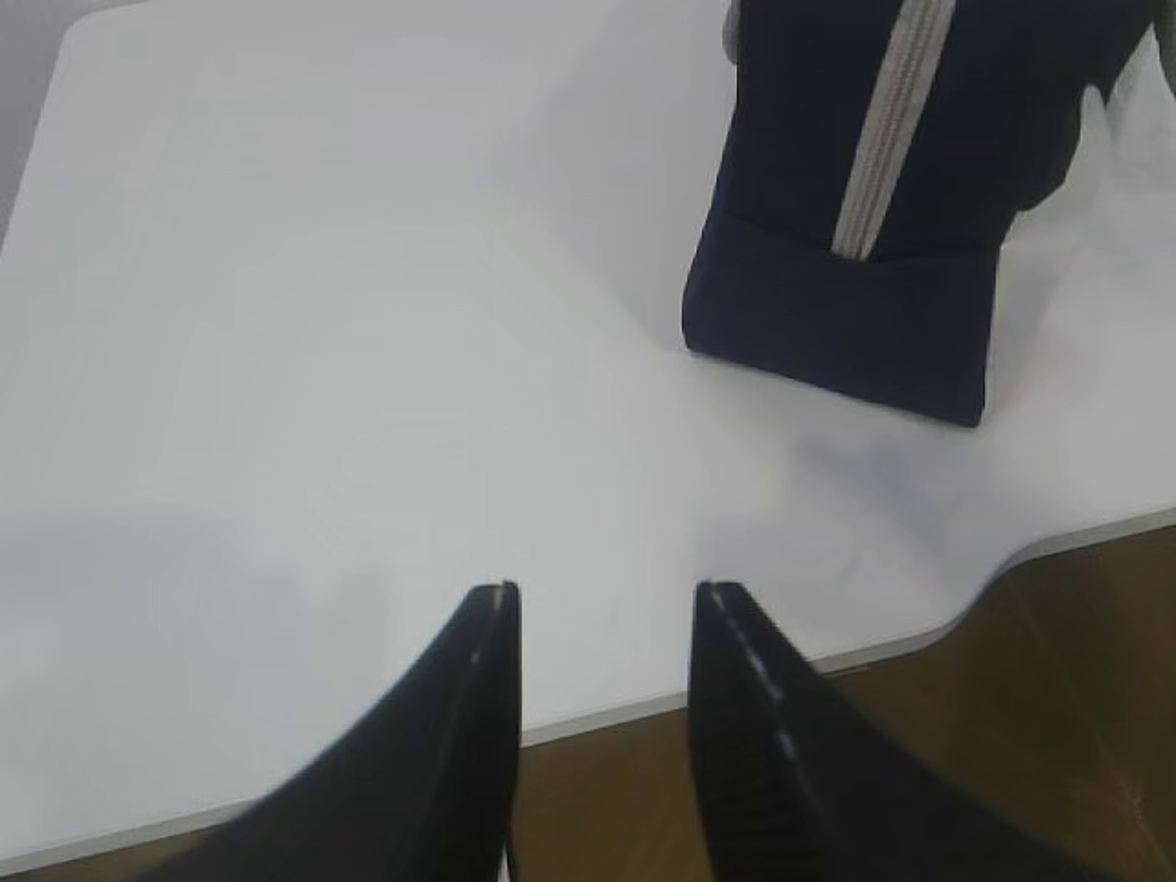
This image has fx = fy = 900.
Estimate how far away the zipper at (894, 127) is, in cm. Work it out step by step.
Real size ~ 1.6 cm
Endpoints: (866, 118), (913, 133)
Size in the image = sqrt((913 - 866)**2 + (133 - 118)**2) = 49 px
Distance = focal length * real size / size in the image = 900 * 1.6 / 49 = 29.4 cm
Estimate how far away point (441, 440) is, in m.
0.423
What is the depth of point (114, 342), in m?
0.478
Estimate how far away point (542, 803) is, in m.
0.343
